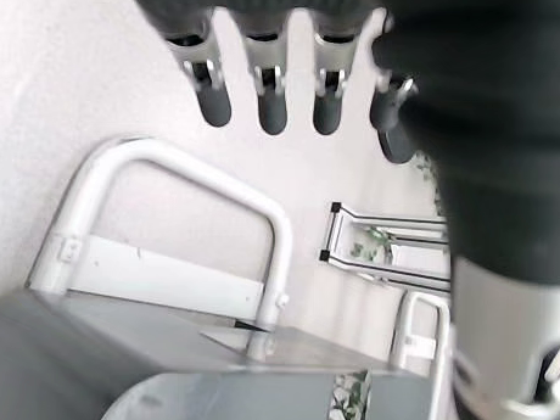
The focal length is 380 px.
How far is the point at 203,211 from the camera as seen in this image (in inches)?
29.59

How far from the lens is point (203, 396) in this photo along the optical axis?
28.7 centimetres

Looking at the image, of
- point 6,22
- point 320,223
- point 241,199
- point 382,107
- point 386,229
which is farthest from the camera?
point 386,229

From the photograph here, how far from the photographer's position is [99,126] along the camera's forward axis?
638 millimetres

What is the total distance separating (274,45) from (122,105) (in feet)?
1.926

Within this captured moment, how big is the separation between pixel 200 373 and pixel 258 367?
0.075 metres

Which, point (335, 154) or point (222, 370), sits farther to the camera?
point (335, 154)

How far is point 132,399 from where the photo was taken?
250 millimetres

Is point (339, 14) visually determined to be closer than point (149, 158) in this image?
Yes

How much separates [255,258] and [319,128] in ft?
2.163

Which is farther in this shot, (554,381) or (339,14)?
(339,14)

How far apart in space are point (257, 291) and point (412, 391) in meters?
0.386

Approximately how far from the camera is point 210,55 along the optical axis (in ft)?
0.462

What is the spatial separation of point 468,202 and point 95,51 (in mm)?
698

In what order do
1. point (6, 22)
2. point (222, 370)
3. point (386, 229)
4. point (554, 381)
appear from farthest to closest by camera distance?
point (386, 229)
point (6, 22)
point (222, 370)
point (554, 381)

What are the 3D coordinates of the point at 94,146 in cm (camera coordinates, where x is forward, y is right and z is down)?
(63.1, -28.5, -9.6)

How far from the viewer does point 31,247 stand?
0.569 m

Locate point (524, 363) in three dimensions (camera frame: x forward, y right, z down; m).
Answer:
(0.064, 0.044, 0.028)

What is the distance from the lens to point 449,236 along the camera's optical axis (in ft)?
0.228

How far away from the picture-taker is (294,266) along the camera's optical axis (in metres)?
0.930

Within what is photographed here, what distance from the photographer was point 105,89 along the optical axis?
0.646 m

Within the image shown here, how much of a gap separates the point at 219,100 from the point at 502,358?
14.3 centimetres

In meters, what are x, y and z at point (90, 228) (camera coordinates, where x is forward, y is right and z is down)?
(0.592, -0.278, 0.029)
